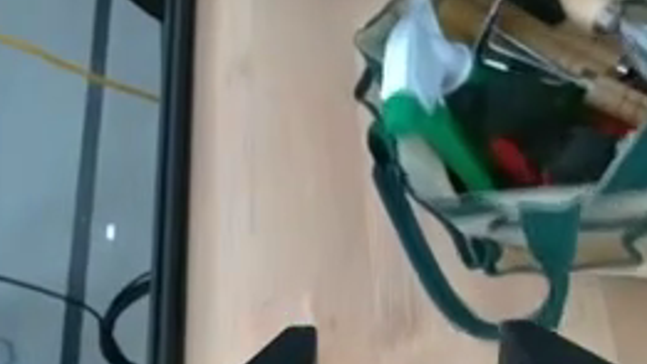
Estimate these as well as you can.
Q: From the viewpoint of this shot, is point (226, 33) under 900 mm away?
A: Yes.
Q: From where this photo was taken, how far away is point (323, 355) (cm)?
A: 51.3 cm.
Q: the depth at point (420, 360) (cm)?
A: 47.3 cm.
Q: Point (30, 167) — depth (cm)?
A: 234.4 cm.
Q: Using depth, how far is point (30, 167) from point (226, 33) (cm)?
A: 182.7 cm.
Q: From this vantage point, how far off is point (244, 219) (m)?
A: 0.598 m.
